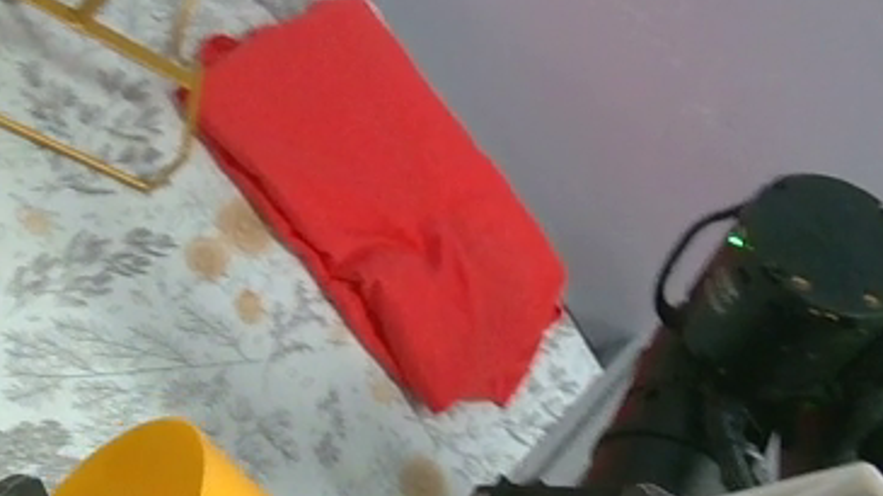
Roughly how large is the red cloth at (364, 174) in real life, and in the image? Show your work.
Actual size ≈ 30.6 cm
Edges: (254, 31), (522, 378)
Apparent size = √((522 − 254)² + (378 − 31)²) = 438 px
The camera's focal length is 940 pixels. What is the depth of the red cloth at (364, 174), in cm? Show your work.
Distance = focal length × actual size ÷ apparent size = 940 × 30.6 ÷ 438 = 65.7 cm
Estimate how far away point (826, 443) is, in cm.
33.7
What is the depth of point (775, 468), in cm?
35.0
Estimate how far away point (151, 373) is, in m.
0.522
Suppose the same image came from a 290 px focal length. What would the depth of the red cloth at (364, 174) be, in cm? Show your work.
Distance = focal length × actual size ÷ apparent size = 290 × 30.6 ÷ 438 = 20.3 cm
